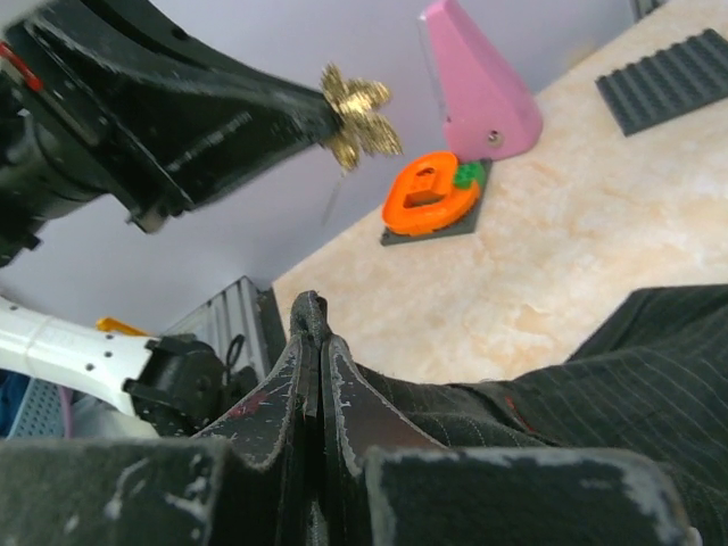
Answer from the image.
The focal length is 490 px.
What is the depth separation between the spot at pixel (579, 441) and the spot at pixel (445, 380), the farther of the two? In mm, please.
134 mm.

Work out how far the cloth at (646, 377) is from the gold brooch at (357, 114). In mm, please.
279 mm.

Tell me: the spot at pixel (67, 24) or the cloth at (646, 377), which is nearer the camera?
The spot at pixel (67, 24).

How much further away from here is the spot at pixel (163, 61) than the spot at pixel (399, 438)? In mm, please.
116 mm.

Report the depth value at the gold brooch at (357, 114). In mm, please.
187 mm.

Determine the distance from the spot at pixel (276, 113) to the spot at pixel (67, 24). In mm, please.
85 mm.

